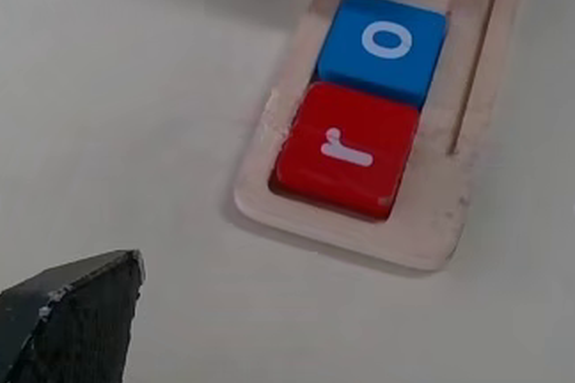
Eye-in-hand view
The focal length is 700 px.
What's the actual width across the small blue letter block (millimeters)? Number only.
Answer:
31
